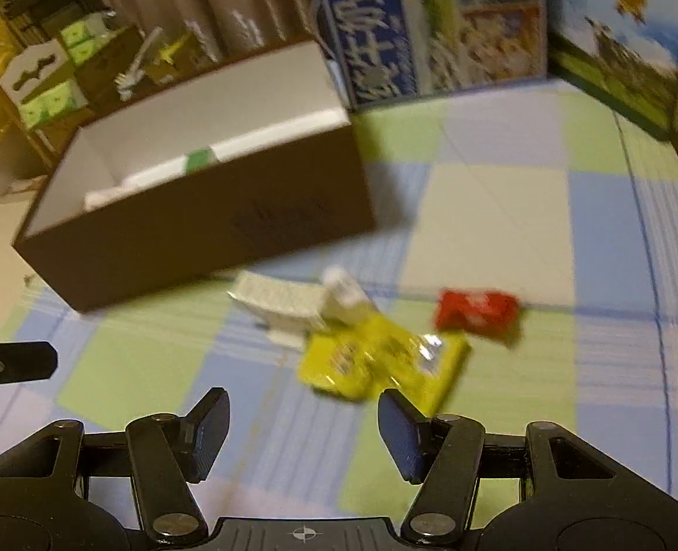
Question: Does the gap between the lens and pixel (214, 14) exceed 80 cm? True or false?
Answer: True.

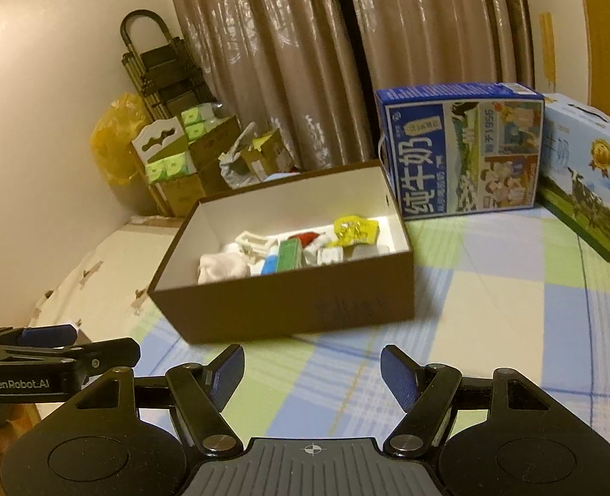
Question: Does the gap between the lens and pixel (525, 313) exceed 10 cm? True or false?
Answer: True.

